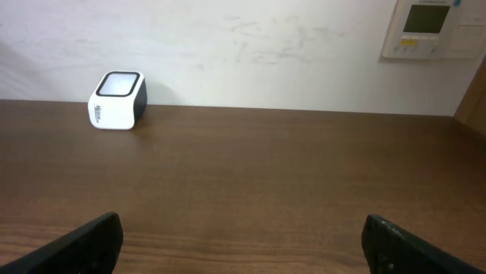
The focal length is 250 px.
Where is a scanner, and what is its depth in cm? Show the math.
Location: (118, 99)
Edges: (89, 100), (146, 100)
Size in pixels = 146 − 89 = 57 px
Physical size ≈ 11.8 cm
Distance = focal length × physical size ÷ size in pixels = 250 × 11.8 ÷ 57 = 51.8 cm
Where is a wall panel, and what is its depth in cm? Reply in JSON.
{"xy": [428, 27], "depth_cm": 54.4}
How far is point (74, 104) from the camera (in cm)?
60.9
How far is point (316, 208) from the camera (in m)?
0.338
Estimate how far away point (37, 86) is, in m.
0.611
